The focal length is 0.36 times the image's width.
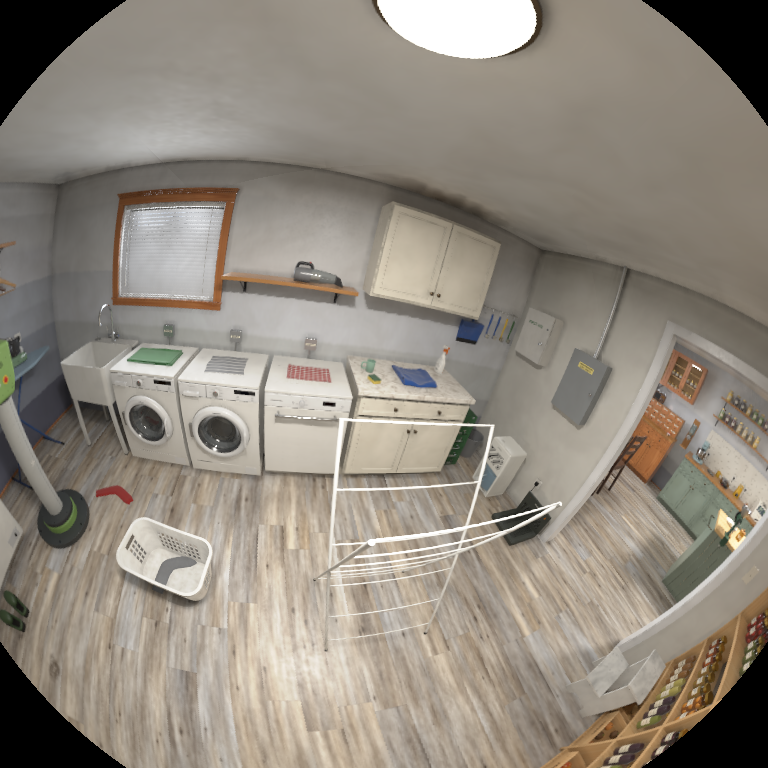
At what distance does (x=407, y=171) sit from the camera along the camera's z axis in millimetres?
1405

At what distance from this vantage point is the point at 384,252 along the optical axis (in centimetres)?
176.1

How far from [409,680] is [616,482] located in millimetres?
4043

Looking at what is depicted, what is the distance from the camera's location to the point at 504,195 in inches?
51.94

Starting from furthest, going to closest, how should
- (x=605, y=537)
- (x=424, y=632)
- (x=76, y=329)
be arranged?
(x=605, y=537)
(x=76, y=329)
(x=424, y=632)

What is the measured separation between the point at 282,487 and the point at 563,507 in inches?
93.74

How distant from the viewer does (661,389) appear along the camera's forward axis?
3.265 metres

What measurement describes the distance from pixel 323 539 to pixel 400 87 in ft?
7.903

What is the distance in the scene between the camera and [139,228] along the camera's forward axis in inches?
54.40

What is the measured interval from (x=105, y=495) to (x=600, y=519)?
4.853 m

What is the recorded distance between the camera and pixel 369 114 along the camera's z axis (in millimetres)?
751

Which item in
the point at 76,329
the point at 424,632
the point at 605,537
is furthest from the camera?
the point at 605,537

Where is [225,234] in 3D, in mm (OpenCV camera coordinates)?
(-1192, -1124, 1650)

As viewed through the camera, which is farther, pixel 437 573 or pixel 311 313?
pixel 311 313

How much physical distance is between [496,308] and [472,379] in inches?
31.39

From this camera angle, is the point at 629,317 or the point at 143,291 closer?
the point at 629,317

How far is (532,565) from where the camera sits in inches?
68.66

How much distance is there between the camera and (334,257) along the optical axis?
198.5 cm

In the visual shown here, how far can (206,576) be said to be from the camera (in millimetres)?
1064

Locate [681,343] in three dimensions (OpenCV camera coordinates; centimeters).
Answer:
(505.6, -68.8, 274.4)

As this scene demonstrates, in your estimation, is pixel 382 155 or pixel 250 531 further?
pixel 250 531

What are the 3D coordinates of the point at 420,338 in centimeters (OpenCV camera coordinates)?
(33.3, -41.5, 250.4)

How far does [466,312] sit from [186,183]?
8.209ft
